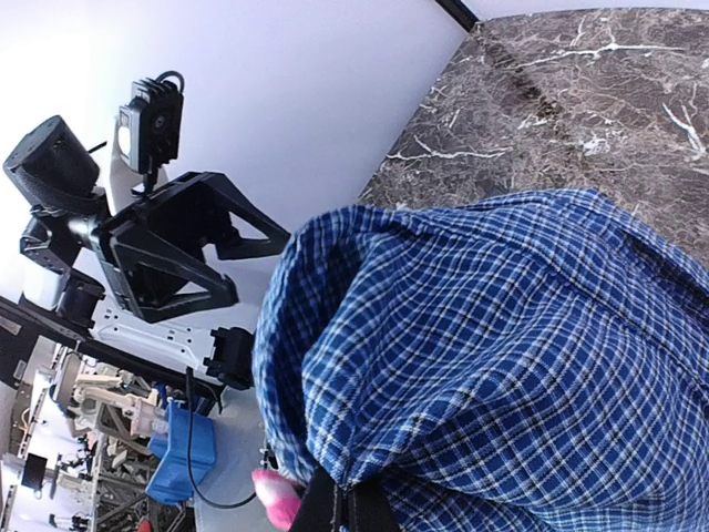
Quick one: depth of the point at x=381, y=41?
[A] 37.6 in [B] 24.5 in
[B] 24.5 in
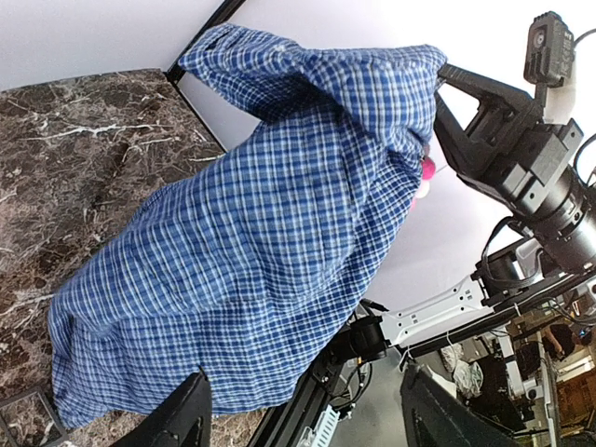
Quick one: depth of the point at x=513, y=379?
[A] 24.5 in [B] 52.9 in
[A] 24.5 in
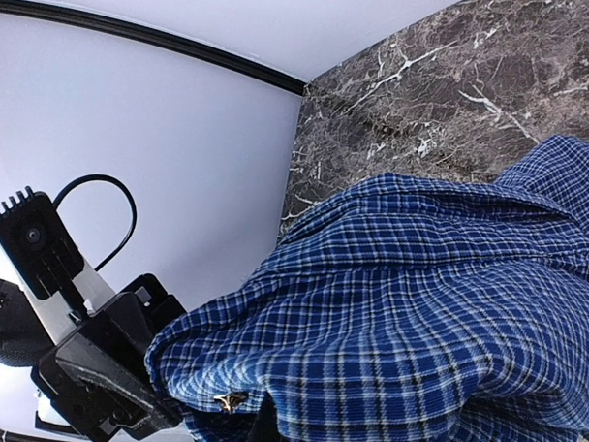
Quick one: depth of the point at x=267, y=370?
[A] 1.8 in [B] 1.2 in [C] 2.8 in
[C] 2.8 in
